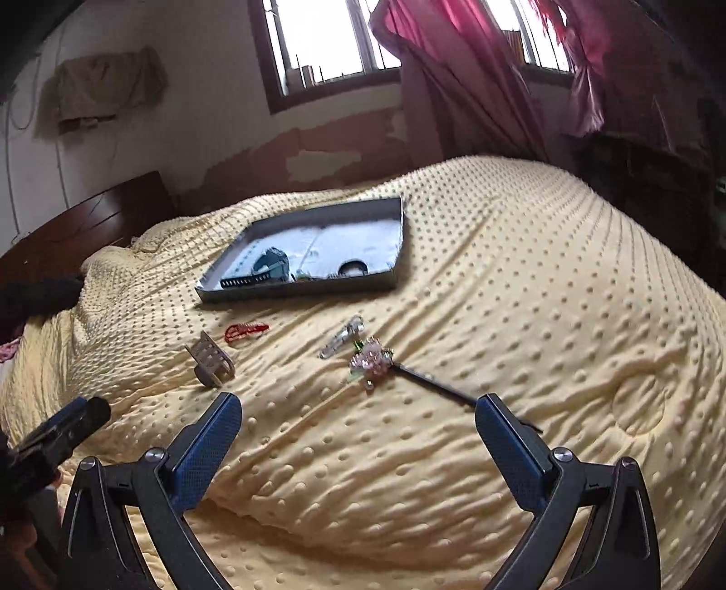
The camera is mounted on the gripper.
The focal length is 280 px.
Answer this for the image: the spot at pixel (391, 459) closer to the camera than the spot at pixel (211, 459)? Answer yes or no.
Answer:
no
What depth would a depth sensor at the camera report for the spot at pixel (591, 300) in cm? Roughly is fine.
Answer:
18 centimetres
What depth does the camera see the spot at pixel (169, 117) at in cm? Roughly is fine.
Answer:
106 centimetres
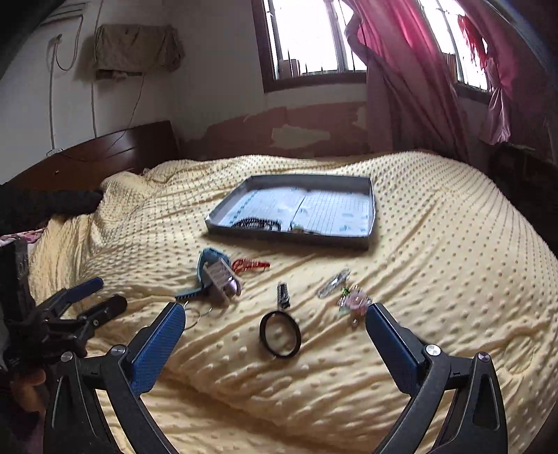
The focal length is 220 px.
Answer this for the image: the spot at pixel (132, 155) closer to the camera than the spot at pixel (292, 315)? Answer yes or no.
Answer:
no
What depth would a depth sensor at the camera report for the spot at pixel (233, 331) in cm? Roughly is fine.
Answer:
24 centimetres
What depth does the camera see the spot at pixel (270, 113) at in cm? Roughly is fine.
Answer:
118 centimetres
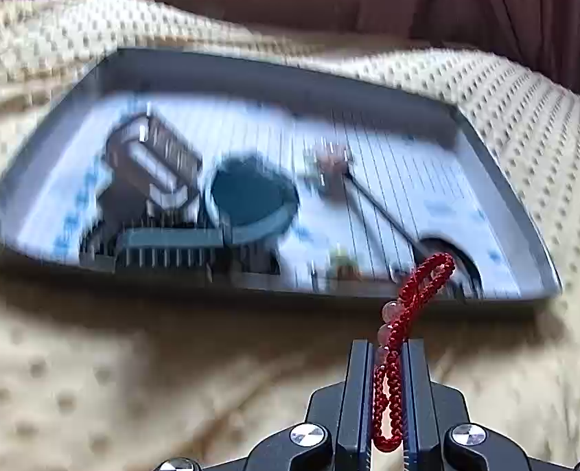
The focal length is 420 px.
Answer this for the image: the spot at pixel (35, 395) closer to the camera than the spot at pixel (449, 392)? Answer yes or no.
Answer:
no
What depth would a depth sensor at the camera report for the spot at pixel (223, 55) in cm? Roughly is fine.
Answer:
36 centimetres
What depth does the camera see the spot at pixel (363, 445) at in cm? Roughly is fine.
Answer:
7 centimetres
